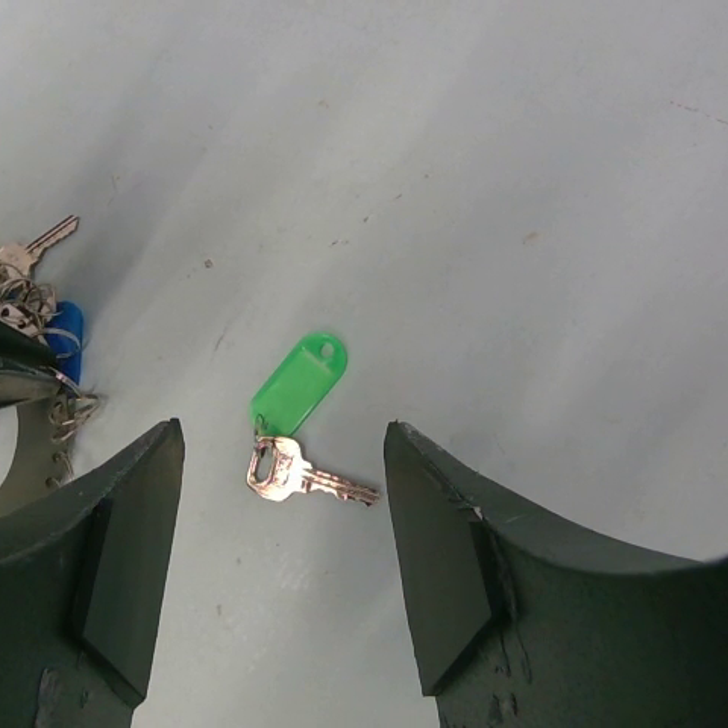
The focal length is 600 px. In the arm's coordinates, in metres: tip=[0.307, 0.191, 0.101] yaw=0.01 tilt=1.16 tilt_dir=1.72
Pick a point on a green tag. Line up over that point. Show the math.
Green tag: pixel (301, 379)
Going straight down, the gripper lands at: (352, 463)
Error right in the picture ≈ -0.019 m
Error up in the picture ≈ 0.033 m
Picture right, in the arm's axes = (cos(yaw), sin(yaw)) = (cos(0.01), sin(0.01)) = (1.000, 0.010)
Picture up, in the arm's axes = (-sin(yaw), cos(yaw)) = (-0.010, 1.000)
Move = error right × picture right + error up × picture up = -0.019 × (1.000, 0.010) + 0.033 × (-0.010, 1.000) = (-0.019, 0.033) m
Target = tip + move = (0.307, 0.191) + (-0.019, 0.033) = (0.288, 0.224) m
Length of the move = √((-0.019)² + 0.033²) = 0.038 m
Lined up already (within 0.02 m)? 0.038 ≥ 0.02, so no
